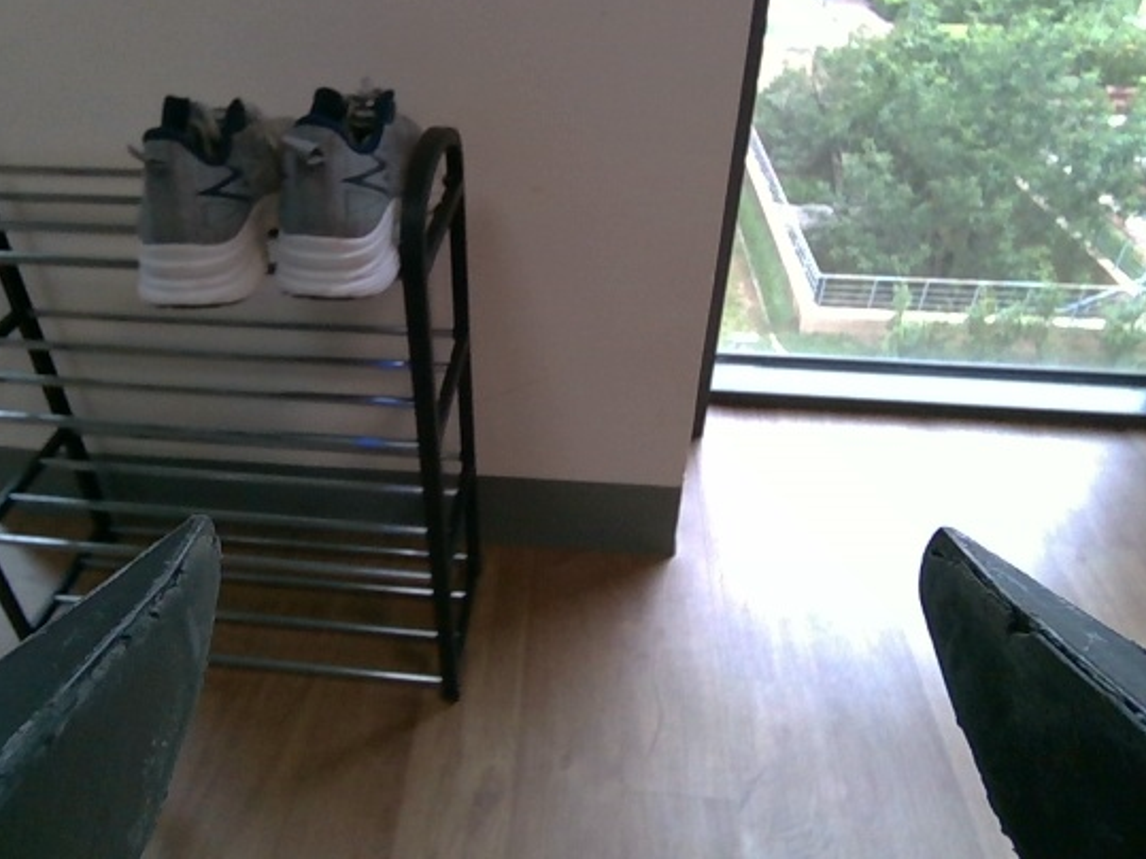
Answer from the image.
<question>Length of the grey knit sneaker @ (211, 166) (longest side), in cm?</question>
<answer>13.8</answer>
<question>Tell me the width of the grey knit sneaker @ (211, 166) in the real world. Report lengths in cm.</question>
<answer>9.1</answer>
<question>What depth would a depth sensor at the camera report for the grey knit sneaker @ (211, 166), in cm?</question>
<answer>57.7</answer>
